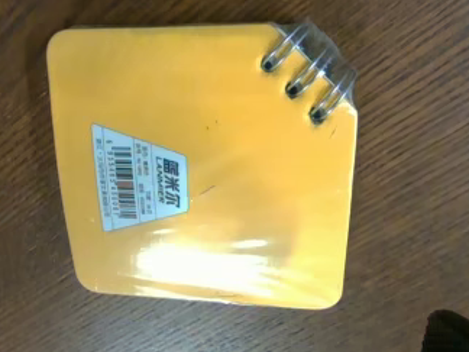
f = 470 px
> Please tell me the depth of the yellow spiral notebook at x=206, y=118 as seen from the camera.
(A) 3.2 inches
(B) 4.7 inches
(B)
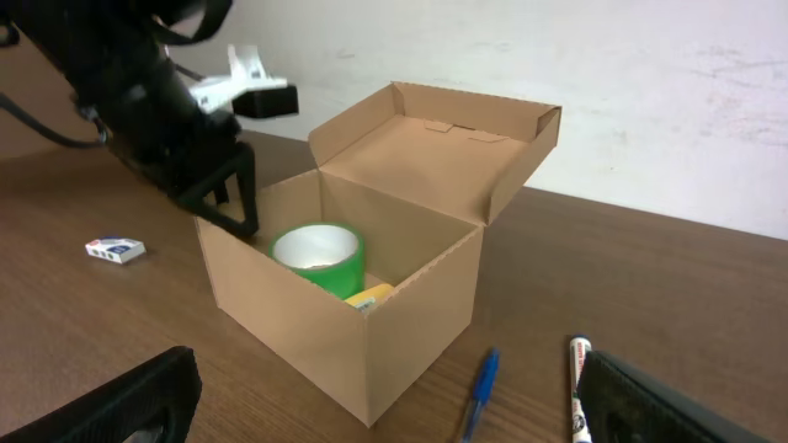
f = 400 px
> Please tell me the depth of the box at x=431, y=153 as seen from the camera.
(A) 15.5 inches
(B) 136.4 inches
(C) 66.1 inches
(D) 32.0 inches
(A)
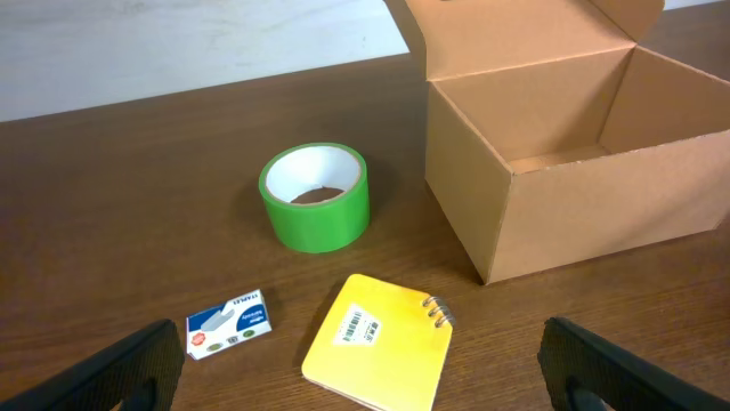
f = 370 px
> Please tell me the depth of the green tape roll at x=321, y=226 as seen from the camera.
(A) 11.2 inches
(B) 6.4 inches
(A)
